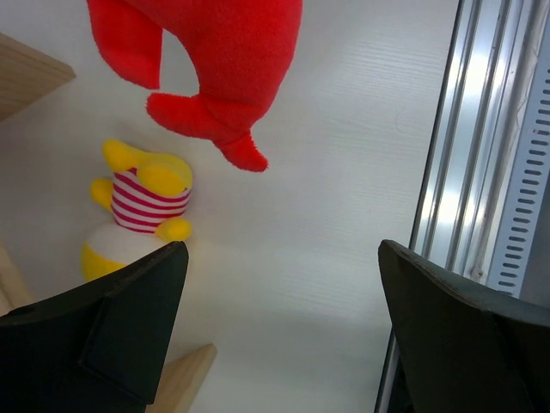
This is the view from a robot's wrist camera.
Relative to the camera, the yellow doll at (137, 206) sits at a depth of 0.342 metres.
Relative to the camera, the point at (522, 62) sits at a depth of 0.365 metres.
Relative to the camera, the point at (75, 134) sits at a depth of 0.413 metres.
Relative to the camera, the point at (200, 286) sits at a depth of 0.417 metres.
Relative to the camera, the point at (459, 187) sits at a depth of 0.382 metres.
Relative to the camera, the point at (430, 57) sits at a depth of 0.374 metres.
